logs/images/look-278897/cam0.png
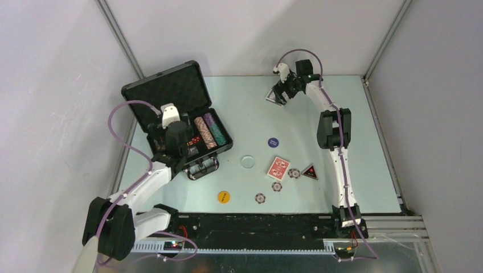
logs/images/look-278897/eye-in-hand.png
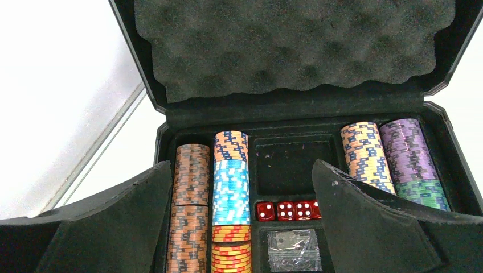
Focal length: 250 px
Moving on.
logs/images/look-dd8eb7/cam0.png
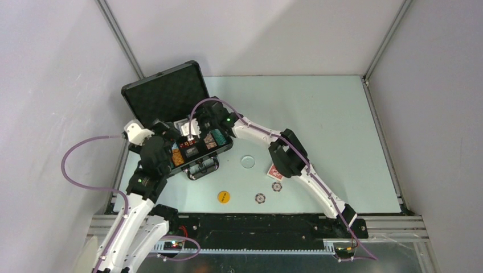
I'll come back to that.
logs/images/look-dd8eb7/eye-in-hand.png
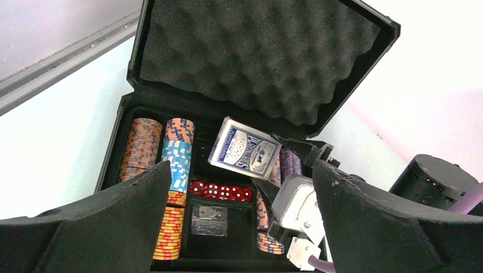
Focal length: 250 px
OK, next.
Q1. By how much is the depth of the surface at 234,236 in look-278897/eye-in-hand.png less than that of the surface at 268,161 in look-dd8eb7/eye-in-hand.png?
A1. 4.8 in

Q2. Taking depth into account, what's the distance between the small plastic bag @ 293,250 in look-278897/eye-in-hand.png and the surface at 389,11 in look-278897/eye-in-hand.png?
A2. 9.9 in

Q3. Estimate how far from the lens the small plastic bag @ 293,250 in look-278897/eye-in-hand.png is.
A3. 10.1 in

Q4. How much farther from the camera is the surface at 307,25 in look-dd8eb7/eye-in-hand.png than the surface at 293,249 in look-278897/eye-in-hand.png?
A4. 2.3 in

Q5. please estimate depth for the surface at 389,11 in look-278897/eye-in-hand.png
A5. 8.8 in

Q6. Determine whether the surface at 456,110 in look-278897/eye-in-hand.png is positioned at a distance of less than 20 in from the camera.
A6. yes

